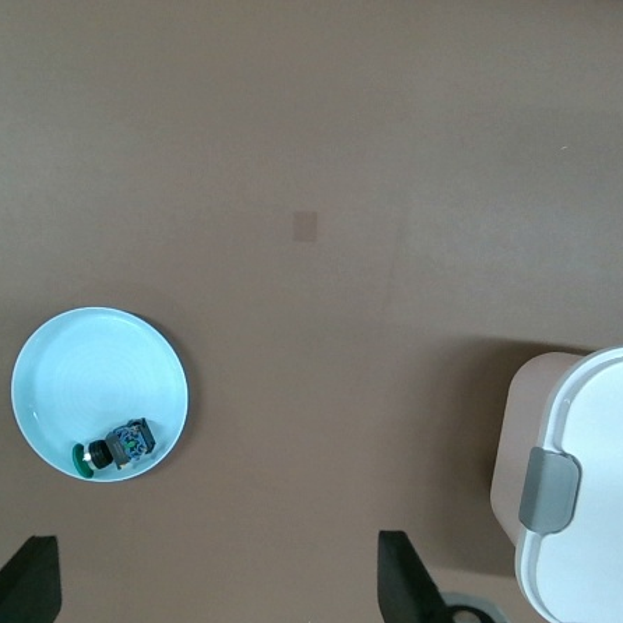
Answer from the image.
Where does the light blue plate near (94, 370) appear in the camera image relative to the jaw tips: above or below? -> In the camera image, the light blue plate near (94, 370) is above the jaw tips.
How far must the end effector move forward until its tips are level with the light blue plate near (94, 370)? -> 40.8 centimeters or so.
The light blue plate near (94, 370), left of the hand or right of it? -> Easy: left.
